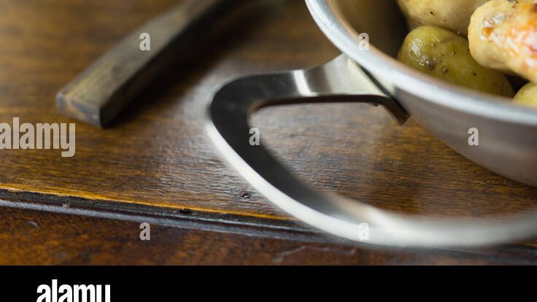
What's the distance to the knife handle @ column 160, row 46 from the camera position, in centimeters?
roughly 52.2 centimeters
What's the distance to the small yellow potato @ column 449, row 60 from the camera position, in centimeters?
roughly 44.9 centimeters
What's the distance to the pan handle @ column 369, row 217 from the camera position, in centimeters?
roughly 38.5 centimeters
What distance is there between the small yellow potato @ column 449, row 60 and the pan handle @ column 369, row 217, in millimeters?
roughly 77 millimeters
